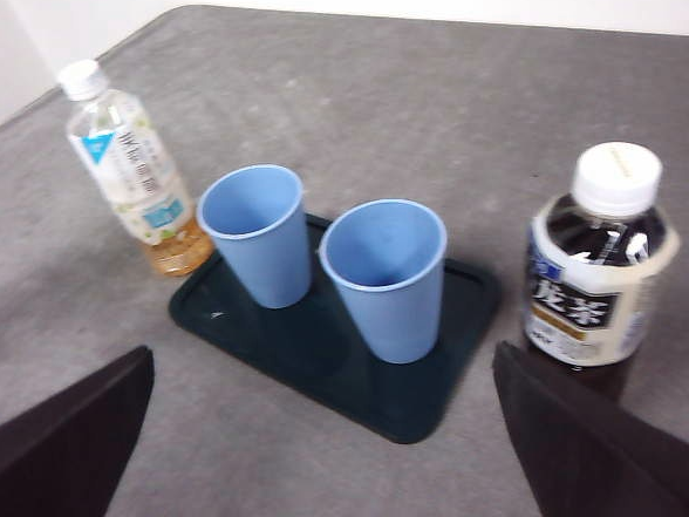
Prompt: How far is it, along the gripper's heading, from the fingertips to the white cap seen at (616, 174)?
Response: Roughly 10.5 cm ahead of the tips.

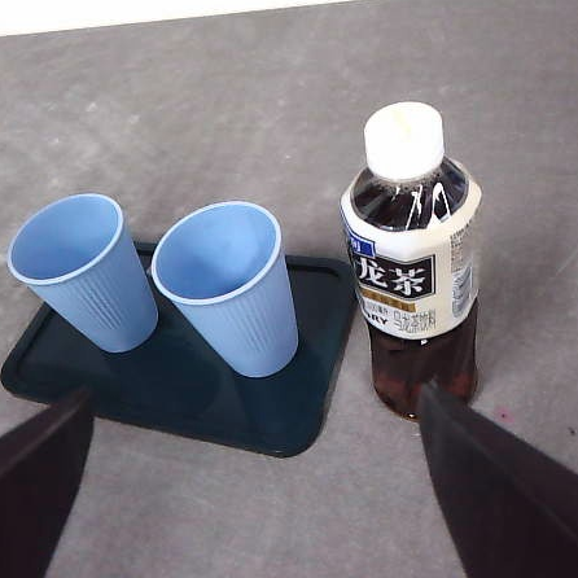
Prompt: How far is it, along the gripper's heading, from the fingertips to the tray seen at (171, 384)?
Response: Roughly 25.8 cm ahead of the tips.

